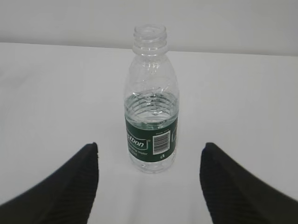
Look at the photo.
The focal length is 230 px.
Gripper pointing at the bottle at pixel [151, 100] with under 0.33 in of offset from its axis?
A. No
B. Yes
A
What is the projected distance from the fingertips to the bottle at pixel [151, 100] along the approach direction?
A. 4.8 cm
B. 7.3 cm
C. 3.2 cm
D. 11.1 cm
D
